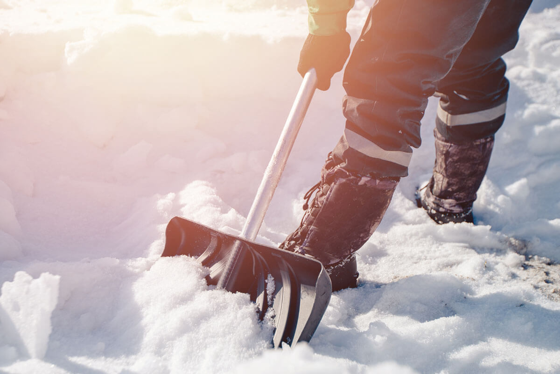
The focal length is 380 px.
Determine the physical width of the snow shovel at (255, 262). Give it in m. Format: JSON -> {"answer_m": 0.405}
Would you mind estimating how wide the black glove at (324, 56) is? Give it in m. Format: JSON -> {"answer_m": 0.130}
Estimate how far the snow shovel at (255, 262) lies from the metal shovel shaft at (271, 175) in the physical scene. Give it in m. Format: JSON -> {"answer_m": 0.236}
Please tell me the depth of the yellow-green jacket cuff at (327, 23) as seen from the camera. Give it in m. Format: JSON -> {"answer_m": 1.046}
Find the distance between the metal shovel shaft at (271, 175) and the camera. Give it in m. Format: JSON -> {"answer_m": 1.053}
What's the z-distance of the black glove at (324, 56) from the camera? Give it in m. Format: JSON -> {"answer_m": 1.073}
